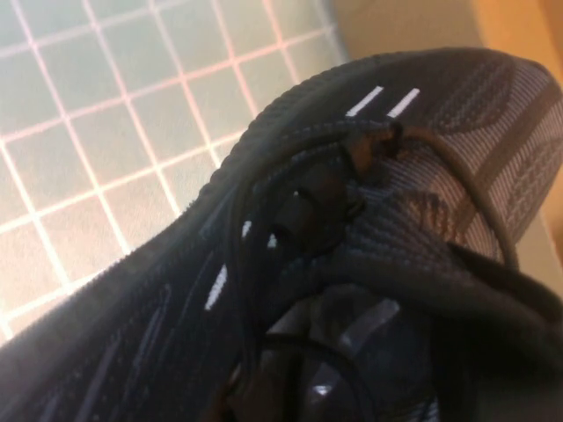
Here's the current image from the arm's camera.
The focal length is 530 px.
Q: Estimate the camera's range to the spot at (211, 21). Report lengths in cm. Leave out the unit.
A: 37.6
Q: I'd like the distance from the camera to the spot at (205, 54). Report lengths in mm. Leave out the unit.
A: 373
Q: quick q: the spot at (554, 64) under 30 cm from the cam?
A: No
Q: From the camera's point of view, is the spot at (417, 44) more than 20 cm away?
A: Yes
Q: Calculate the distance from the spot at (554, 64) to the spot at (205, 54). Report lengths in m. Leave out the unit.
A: 0.313
